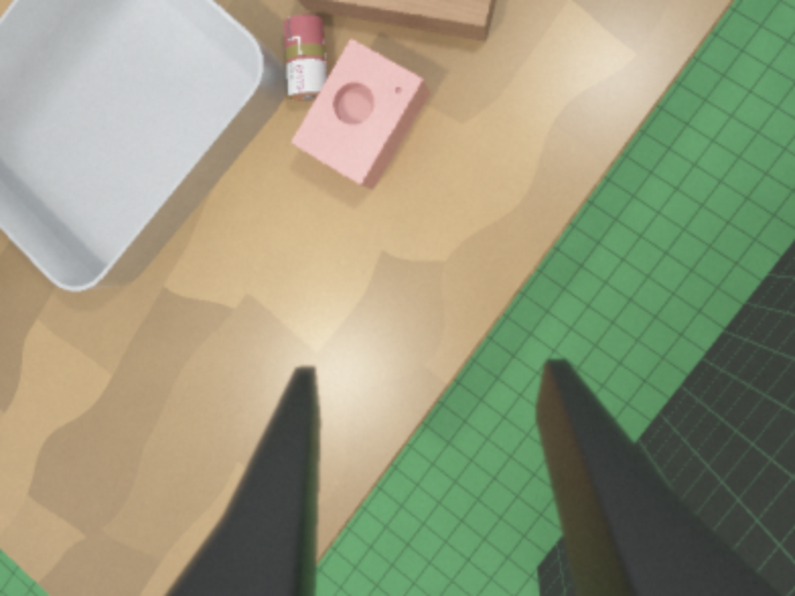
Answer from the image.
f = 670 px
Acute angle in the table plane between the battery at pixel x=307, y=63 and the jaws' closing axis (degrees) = 87
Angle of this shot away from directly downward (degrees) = 10
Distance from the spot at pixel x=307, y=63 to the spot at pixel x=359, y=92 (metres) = 0.040
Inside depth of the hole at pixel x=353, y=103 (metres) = 0.014
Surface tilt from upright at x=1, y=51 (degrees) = 0
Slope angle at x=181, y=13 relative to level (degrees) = 0
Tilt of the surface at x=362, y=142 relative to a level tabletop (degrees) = 0
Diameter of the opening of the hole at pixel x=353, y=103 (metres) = 0.026
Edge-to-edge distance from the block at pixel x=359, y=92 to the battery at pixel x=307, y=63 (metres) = 0.004
